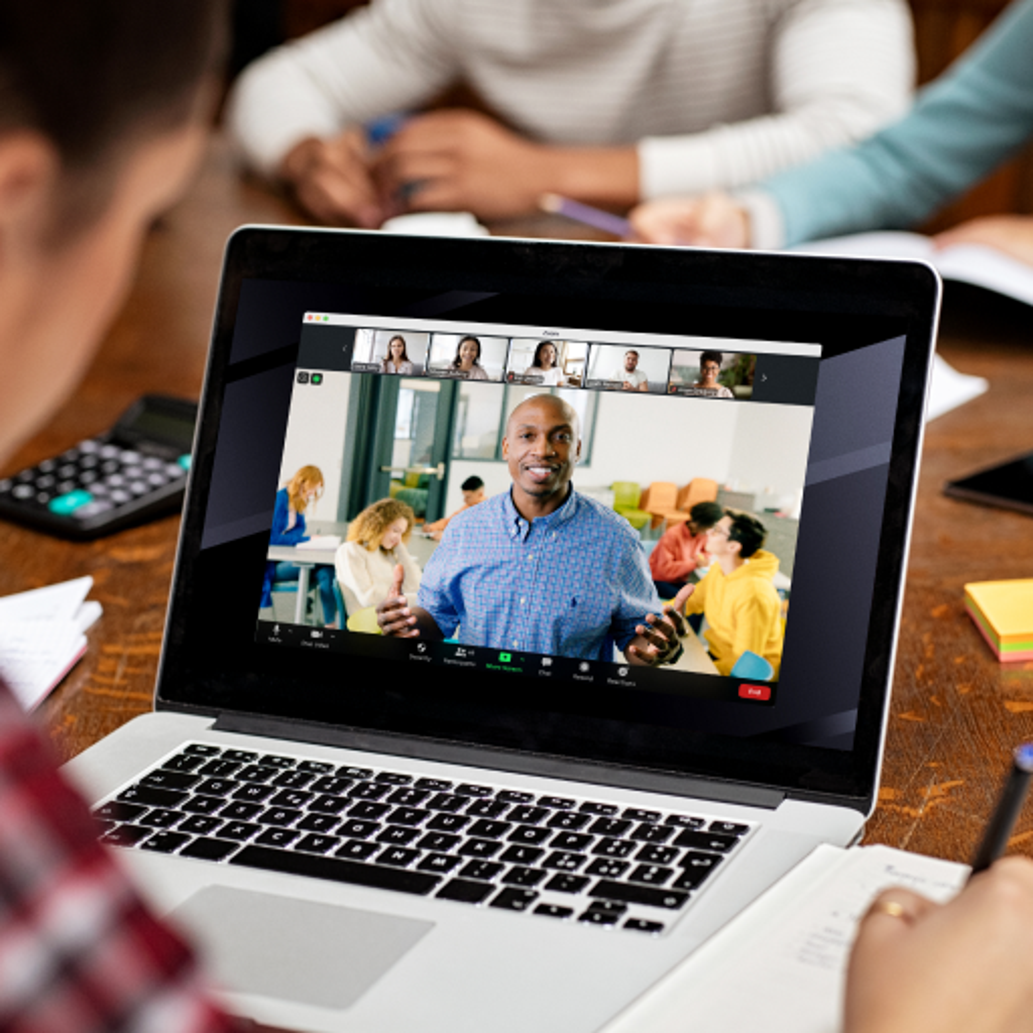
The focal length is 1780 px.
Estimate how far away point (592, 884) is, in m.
0.691
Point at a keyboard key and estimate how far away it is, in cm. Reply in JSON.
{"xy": [335, 870], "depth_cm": 70.5}
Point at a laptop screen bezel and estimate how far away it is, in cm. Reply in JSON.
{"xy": [580, 275], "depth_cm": 81.5}
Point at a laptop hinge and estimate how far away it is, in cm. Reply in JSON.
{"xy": [503, 759], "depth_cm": 77.4}
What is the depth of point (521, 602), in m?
0.786
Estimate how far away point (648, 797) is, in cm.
74.8
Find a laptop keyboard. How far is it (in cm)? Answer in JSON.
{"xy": [426, 834], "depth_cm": 72.3}
